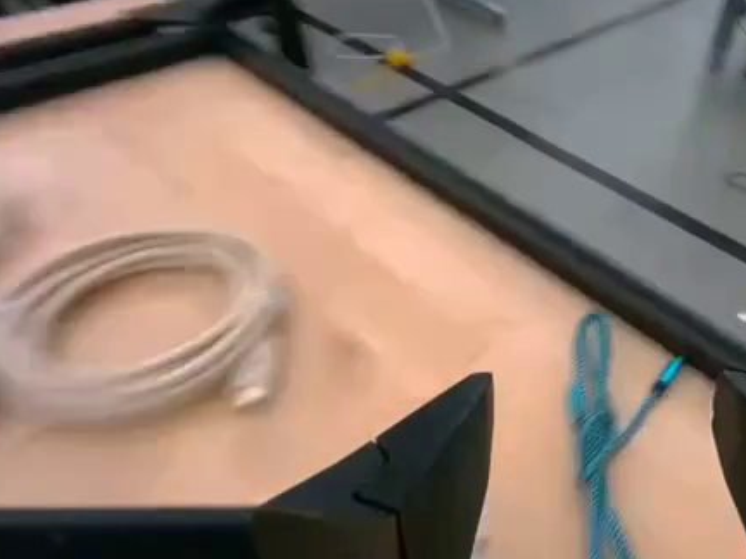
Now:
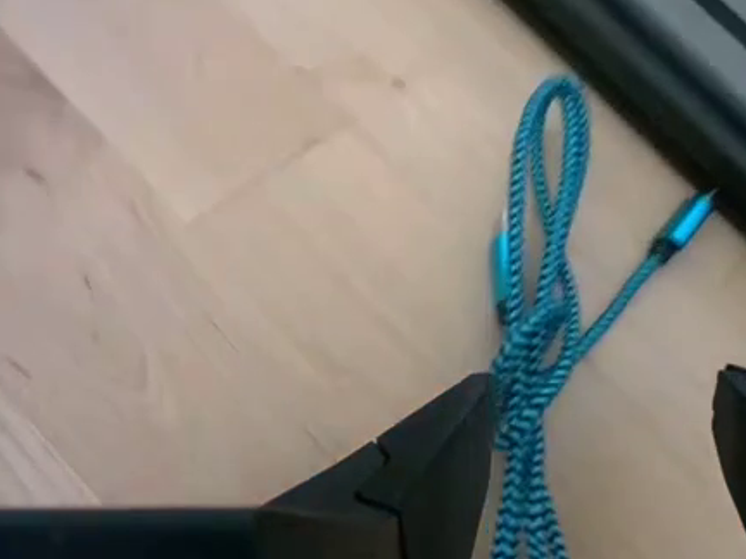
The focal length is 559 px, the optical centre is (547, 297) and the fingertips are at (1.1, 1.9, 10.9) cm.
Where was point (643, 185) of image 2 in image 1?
[646, 359]
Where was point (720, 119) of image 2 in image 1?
[680, 322]
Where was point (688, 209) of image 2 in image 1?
[669, 365]
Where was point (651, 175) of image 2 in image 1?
[651, 353]
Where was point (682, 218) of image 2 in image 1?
[666, 370]
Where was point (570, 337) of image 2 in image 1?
[615, 434]
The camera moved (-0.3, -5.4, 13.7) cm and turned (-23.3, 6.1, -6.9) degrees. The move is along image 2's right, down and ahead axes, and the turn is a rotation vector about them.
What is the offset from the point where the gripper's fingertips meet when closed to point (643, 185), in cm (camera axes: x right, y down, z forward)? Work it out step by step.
In image 1: (646, 359)
Lens distortion: small
Corrected for the turn = (646, 359) rotated by (23.3, -6.1, 6.9) degrees = (593, 136)
Parallax in x = 593 - 643 = -50 px
Pixels from centre = 593 - 547 = 46 px
Depth = (focal length * move right - pixels from centre * move ahead) / parallax = (559 * (-0.3) - 46 * 13.7) / (-50) = (-167.7 - 630.2) / (-50) = -797.9 / (-50) = 16.0 cm
Right of the camera = (x - centre x) * depth / focal length = (643 - 547) * 16.0 / 559 = 2.7 cm
Down from the camera = (y - centre y) * depth / focal length = (185 - 297) * 16.0 / 559 = -3.2 cm
Offset = (right, down, depth) - fingertips = (2.7, -3.2, 16.0) - (1.1, 1.9, 10.9) = (1.6, -5.1, 5.1) cm
Would the fingertips close on that exact spot? no
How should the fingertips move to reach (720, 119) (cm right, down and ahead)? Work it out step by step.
In image 1: (680, 322)
Lens distortion: small
Corrected for the turn = (680, 322) rotated by (23.3, -6.1, 6.9) degrees = (634, 101)
Parallax in x = 634 - 720 = -86 px
Pixels from centre = 634 - 547 = 87 px
Depth = (focal length * move right - pixels from centre * move ahead) / parallax = (559 * (-0.3) - 87 * 13.7) / (-86) = (-167.7 - 1191.9) / (-86) = -1359.6 / (-86) = 15.8 cm
Right of the camera = (x - centre x) * depth / focal length = (720 - 547) * 15.8 / 559 = 4.9 cm
Down from the camera = (y - centre y) * depth / focal length = (119 - 297) * 15.8 / 559 = -5.0 cm
Offset = (right, down, depth) - fingertips = (4.9, -5.0, 15.8) - (1.1, 1.9, 10.9) = (3.8, -6.9, 4.9) cm
Would the fingertips close on that exact spot? no
